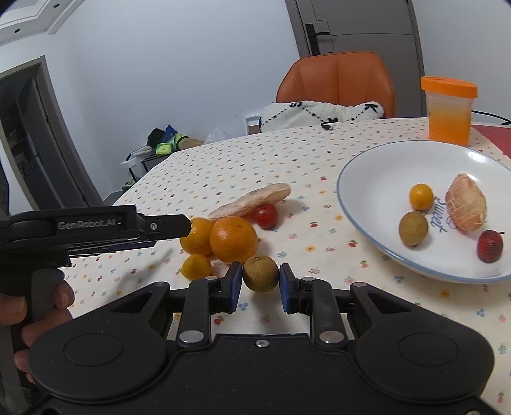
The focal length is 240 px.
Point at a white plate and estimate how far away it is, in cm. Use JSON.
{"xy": [375, 183], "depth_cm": 22.2}
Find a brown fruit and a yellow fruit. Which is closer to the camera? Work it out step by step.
Brown fruit: at (259, 270), depth ≈ 12.6 cm
Yellow fruit: at (233, 238), depth ≈ 18.8 cm
Comparison: 12.6 < 18.8
Answer: brown fruit
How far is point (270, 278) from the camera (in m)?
0.13
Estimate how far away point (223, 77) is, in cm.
150.8
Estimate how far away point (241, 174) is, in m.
0.35
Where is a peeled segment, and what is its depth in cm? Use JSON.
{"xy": [465, 199], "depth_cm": 14.5}
